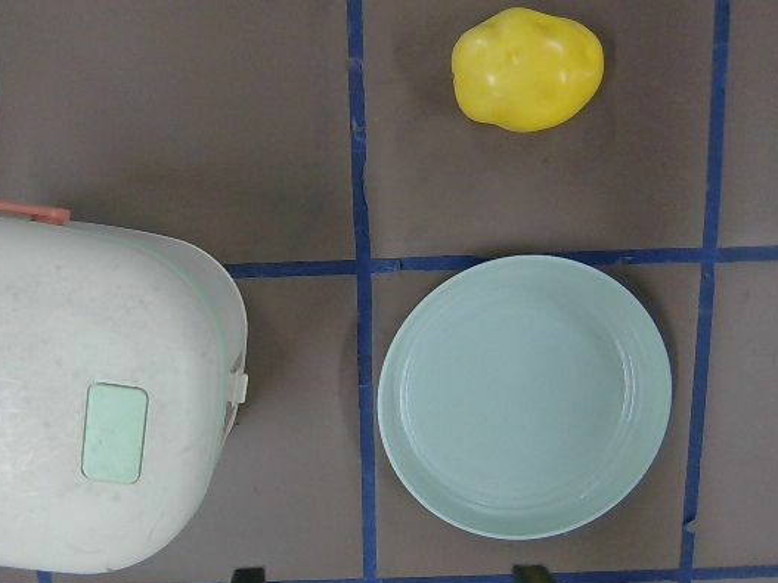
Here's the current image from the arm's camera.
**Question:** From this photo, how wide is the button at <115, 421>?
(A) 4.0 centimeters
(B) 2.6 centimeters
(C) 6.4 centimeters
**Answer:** (B)

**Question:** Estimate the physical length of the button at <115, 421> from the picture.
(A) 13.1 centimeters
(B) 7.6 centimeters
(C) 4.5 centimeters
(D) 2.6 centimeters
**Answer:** (C)

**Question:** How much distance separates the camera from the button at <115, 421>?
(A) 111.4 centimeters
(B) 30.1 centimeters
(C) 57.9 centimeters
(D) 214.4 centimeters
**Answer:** (B)

